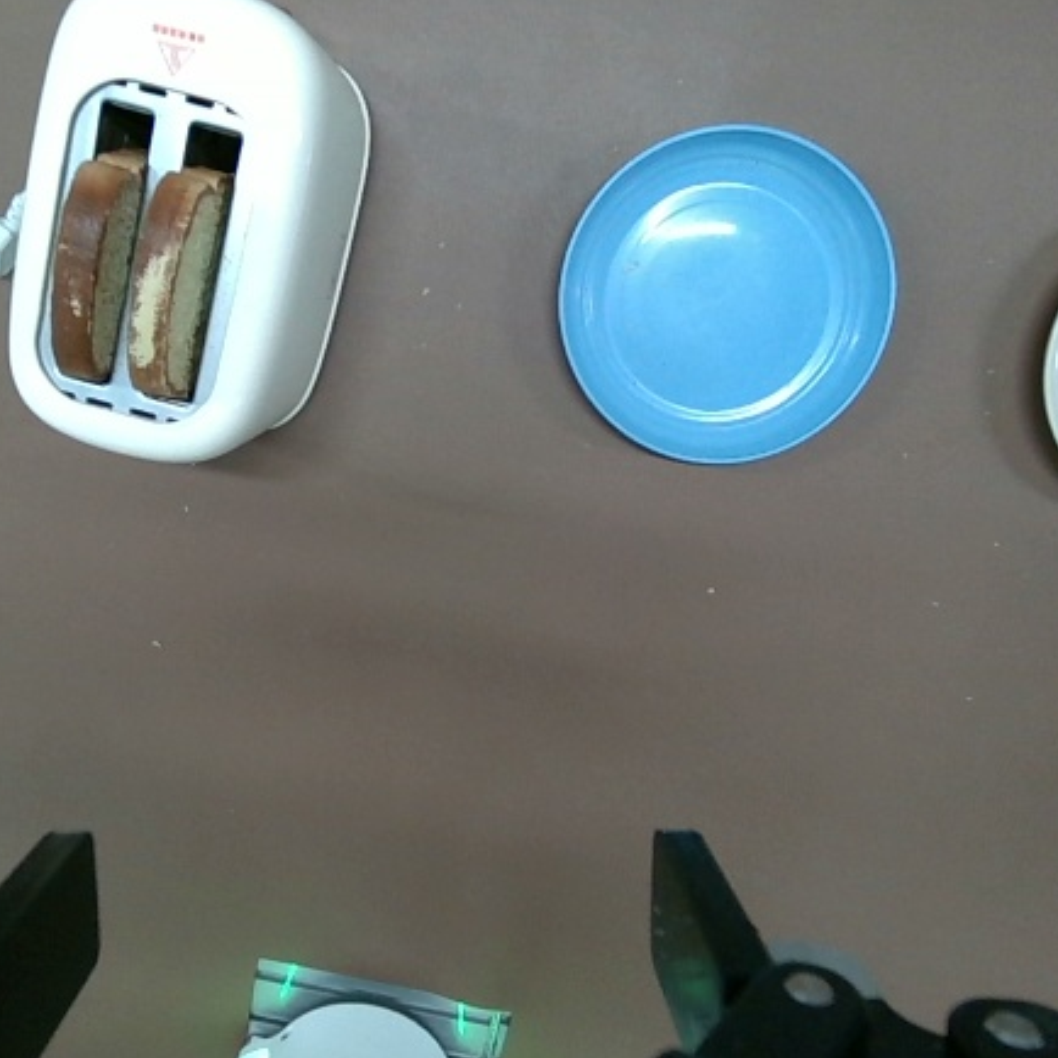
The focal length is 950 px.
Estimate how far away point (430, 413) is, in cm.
61.4
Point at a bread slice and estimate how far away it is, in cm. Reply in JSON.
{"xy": [91, 276], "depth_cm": 41.2}
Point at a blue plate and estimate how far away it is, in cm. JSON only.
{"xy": [730, 262], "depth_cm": 57.2}
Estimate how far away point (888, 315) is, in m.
0.558
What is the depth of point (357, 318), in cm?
60.3
